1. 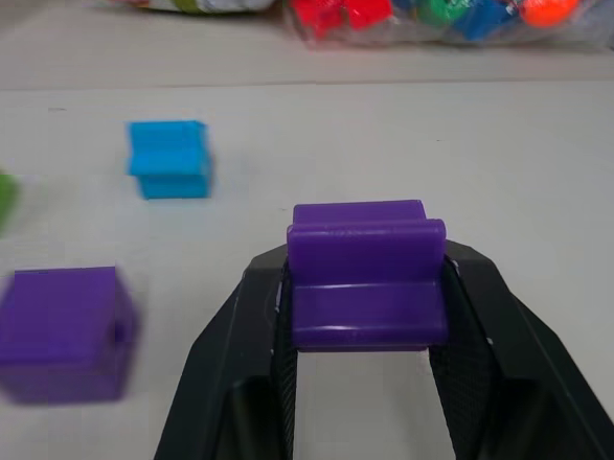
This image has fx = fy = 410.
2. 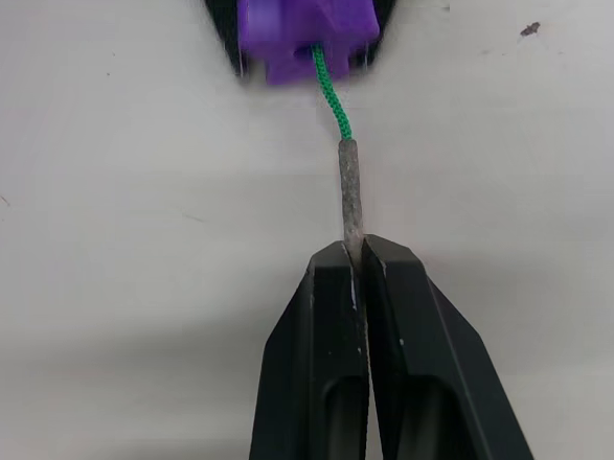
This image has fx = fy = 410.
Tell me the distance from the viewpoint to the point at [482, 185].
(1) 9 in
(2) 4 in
(2)

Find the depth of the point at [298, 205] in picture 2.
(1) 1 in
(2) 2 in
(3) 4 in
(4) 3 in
(3)

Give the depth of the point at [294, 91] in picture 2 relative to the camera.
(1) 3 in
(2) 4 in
(2)

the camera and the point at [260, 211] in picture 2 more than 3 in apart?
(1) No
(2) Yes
(2)

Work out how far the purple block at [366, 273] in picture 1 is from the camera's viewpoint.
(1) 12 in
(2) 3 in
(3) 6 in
(2)

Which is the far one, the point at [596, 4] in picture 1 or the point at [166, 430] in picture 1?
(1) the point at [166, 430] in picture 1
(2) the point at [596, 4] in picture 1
(2)

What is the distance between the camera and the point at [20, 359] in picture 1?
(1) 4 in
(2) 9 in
(1)

